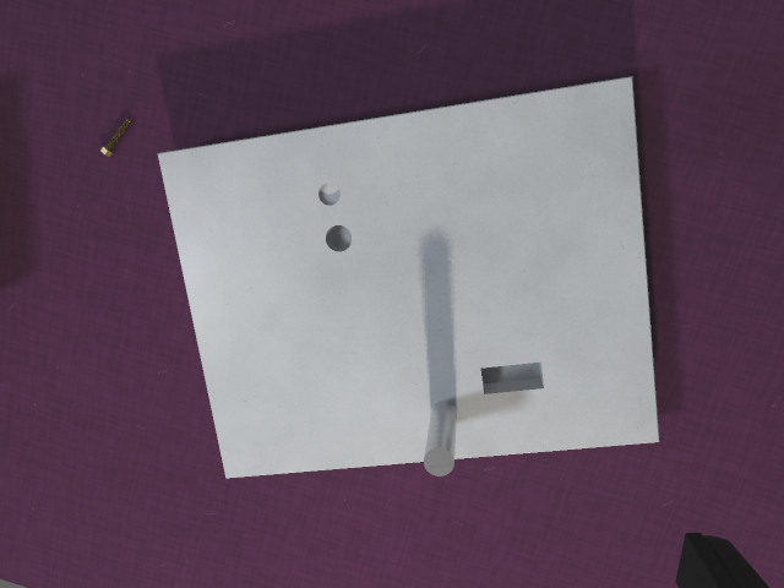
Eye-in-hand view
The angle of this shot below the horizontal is 76°.
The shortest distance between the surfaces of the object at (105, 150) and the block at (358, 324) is 3 cm.
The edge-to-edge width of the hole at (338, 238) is 1 cm.
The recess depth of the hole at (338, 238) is 1 cm.
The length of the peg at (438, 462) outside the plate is 5 cm.
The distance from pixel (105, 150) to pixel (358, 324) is 15 cm.
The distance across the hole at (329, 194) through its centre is 1 cm.
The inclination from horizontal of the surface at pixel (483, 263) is 0°.
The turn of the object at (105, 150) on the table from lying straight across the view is 48°.
